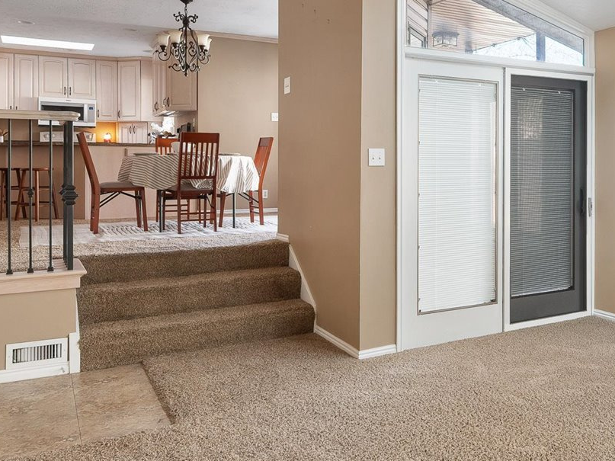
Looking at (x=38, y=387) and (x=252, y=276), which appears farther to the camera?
(x=252, y=276)

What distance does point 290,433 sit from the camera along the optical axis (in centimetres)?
301

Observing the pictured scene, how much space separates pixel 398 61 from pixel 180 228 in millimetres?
2987

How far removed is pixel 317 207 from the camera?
15.0 ft

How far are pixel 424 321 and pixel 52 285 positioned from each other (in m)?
2.13

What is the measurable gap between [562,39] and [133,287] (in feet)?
11.2

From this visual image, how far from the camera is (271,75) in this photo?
8.61 m

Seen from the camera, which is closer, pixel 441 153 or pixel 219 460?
pixel 219 460

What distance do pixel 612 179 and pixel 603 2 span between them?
1290mm

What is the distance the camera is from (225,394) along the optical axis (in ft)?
11.6

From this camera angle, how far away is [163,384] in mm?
3747

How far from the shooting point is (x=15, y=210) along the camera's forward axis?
24.4 ft

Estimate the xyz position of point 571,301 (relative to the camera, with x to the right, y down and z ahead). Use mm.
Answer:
(1980, 541, 4738)

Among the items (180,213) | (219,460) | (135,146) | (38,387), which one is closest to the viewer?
(219,460)

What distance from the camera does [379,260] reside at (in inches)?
158

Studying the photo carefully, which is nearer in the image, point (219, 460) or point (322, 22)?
point (219, 460)

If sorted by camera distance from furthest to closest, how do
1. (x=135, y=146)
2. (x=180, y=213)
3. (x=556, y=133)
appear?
1. (x=135, y=146)
2. (x=180, y=213)
3. (x=556, y=133)

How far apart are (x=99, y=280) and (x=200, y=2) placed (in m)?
3.13

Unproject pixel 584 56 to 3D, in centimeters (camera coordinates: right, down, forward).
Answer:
(208, -131, 457)

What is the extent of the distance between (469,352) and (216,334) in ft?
5.22

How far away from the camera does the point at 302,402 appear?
11.1 feet

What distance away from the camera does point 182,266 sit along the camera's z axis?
4906mm

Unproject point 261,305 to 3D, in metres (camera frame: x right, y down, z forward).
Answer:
(-0.27, 0.50, 4.76)
